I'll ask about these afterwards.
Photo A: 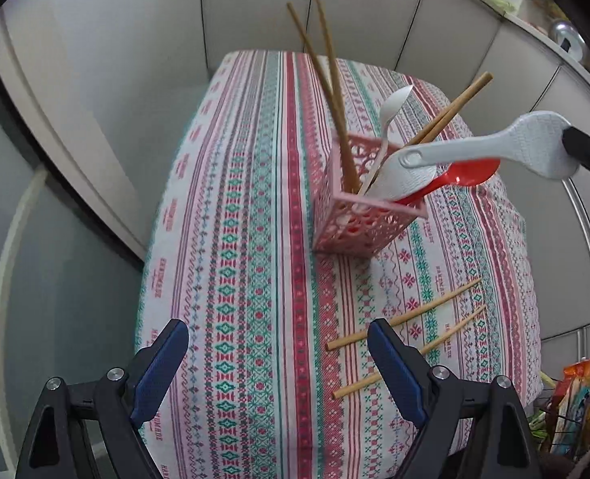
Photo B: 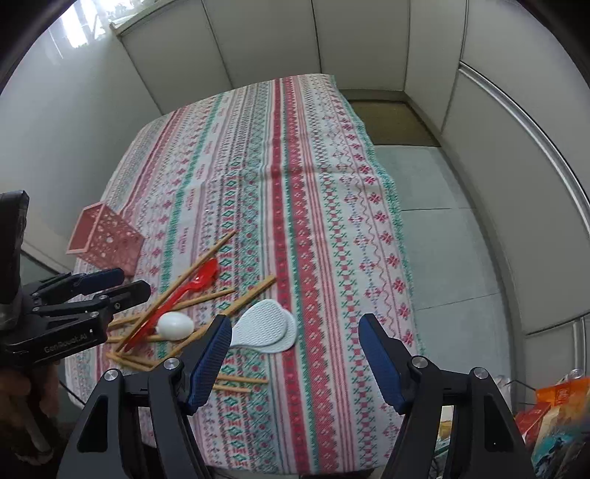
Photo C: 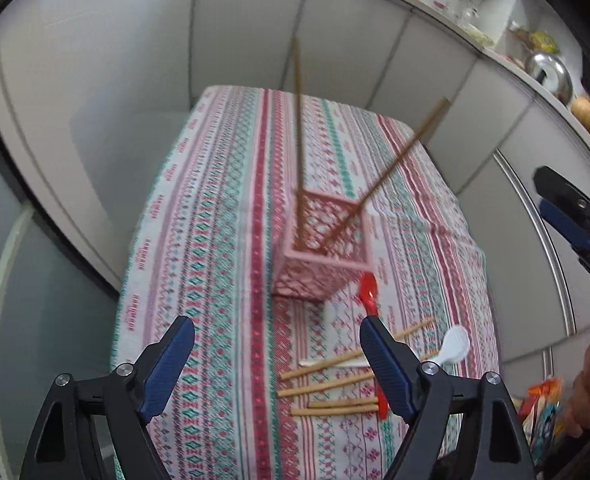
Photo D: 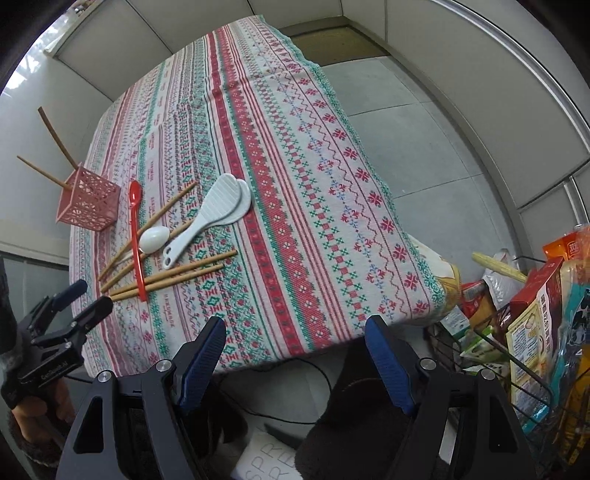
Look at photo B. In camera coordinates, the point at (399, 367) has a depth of 0.070 metres.
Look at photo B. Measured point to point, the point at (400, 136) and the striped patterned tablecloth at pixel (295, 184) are 0.761 metres apart.
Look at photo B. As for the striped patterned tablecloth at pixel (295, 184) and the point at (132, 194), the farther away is the point at (132, 194).
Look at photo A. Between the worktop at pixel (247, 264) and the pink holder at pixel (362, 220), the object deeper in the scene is the worktop.
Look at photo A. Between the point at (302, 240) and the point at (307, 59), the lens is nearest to the point at (302, 240).
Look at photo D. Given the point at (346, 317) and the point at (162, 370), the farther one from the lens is the point at (346, 317).
